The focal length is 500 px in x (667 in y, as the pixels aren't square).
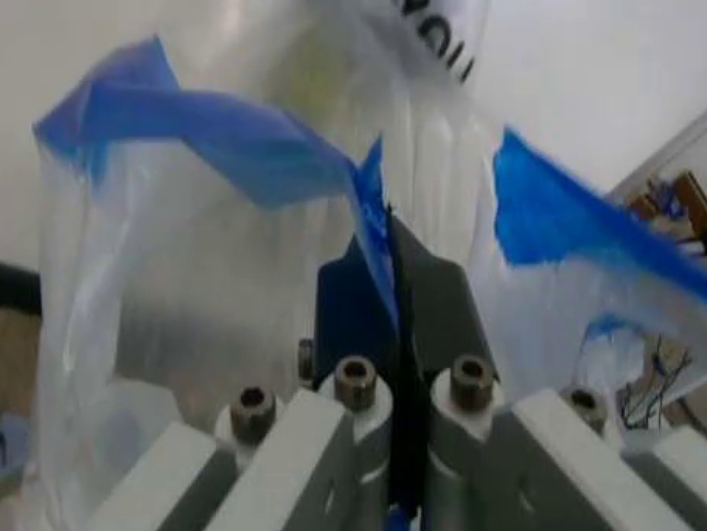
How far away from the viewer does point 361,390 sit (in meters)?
0.089

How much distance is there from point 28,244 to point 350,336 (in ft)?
1.671

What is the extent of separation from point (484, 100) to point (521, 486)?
1.623 feet

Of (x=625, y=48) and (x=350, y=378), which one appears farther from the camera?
(x=625, y=48)

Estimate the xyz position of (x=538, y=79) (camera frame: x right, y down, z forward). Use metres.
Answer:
(0.196, -0.147, 0.534)

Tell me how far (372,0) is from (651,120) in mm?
438

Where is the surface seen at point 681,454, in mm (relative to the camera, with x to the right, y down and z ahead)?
(46, 20, 73)

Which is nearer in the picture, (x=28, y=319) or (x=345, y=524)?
(x=345, y=524)

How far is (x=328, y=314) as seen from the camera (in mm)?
110

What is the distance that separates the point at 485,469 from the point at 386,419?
1.7 centimetres

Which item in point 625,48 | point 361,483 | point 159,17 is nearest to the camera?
point 361,483

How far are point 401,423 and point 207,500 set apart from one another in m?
0.042

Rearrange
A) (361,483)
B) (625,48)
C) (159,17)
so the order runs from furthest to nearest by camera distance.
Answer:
(625,48) > (159,17) > (361,483)

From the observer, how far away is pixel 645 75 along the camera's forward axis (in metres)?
0.575

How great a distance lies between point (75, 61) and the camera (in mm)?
388

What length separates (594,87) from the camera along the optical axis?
1.855ft

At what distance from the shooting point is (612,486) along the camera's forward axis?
0.211 feet

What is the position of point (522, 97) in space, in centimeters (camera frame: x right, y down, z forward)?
(18.3, -13.6, 54.5)

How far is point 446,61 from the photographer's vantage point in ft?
1.283

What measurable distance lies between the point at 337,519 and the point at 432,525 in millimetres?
23

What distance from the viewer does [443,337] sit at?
10.2 centimetres

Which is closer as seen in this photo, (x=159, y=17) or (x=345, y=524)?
(x=345, y=524)

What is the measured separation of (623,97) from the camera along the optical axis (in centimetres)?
58.9
